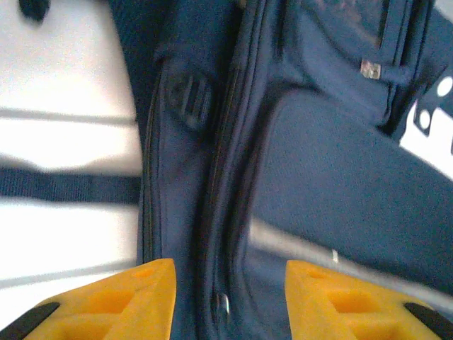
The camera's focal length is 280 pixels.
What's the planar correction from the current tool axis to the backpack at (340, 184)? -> 8.1 centimeters to the right, 2.5 centimeters down
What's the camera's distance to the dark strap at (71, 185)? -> ~17.8 centimeters
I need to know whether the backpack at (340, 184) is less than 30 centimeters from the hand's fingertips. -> yes
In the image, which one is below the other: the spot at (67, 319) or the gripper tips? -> the spot at (67, 319)
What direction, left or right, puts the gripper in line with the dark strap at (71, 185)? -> left
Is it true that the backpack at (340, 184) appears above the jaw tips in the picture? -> yes
